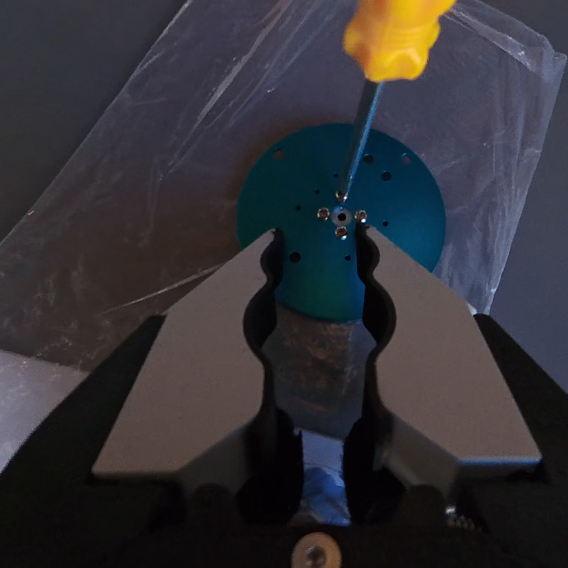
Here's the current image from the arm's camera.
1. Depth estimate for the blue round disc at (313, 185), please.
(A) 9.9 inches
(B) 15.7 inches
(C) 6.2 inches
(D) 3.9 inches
C
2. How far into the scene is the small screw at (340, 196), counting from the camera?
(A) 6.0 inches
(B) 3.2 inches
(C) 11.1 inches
A
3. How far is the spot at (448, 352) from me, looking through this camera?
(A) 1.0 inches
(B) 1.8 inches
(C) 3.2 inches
C
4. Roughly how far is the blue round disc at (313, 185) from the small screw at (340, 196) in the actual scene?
0.5 inches
